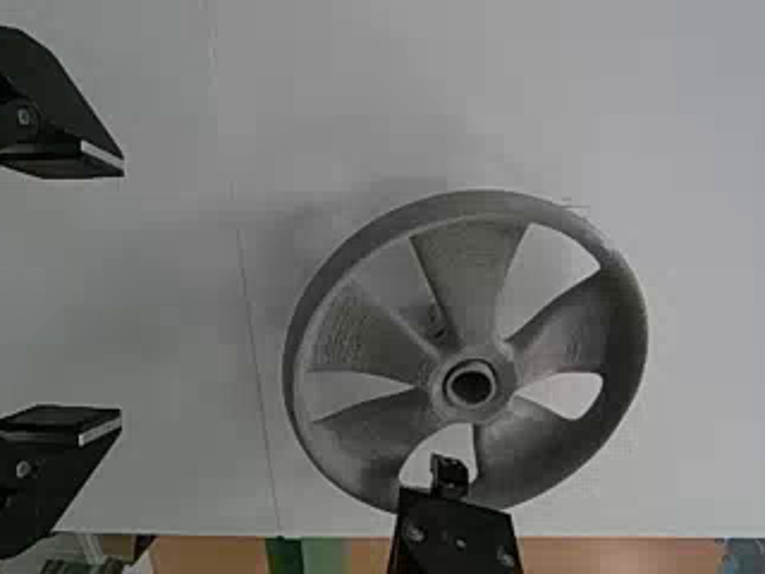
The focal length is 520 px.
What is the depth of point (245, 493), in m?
0.607
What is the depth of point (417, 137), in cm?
42.7
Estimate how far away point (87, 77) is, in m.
0.422
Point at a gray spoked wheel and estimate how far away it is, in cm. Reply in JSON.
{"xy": [469, 269], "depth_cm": 36.4}
